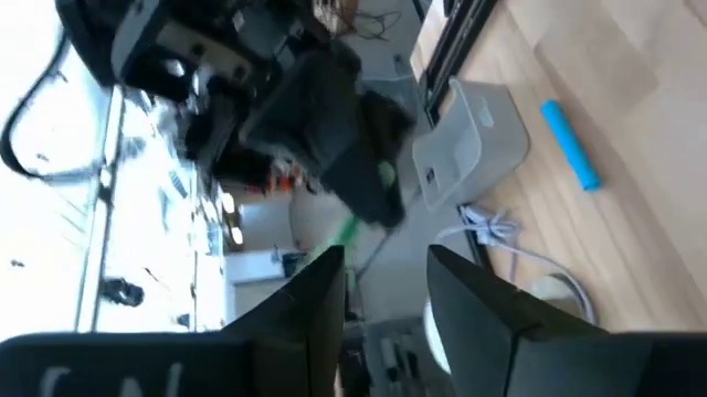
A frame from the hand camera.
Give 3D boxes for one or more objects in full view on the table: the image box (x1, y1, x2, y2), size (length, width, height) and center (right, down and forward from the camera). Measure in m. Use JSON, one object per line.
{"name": "blue marker", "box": [540, 99, 601, 192], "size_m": [0.118, 0.014, 0.017], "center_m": [0.248, -0.062, 0.400]}

